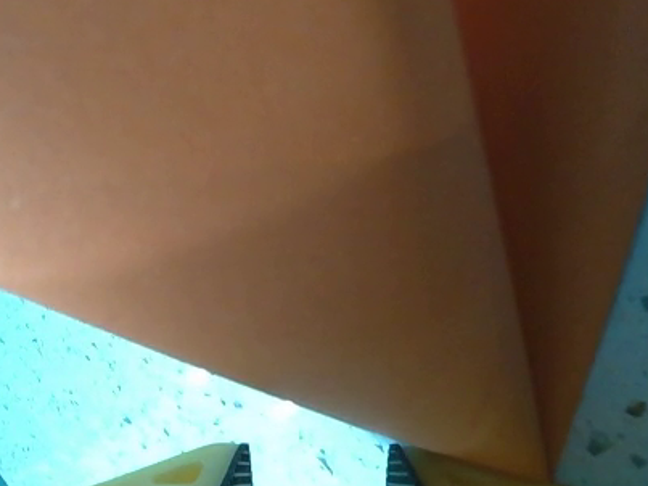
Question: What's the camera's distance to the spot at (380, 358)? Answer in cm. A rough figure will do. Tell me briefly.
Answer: 8 cm.

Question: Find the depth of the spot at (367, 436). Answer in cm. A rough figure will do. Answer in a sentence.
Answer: It's about 10 cm away.

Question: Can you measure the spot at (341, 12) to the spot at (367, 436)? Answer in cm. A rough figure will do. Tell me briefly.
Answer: 6 cm or so.

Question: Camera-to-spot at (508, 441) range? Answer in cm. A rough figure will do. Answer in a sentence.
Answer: The camera is 8 cm from the spot at (508, 441).

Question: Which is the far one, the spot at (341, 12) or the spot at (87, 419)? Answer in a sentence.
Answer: I'd go with the spot at (87, 419).

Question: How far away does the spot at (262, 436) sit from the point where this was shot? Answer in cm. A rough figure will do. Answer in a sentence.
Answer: Its depth is about 12 cm.

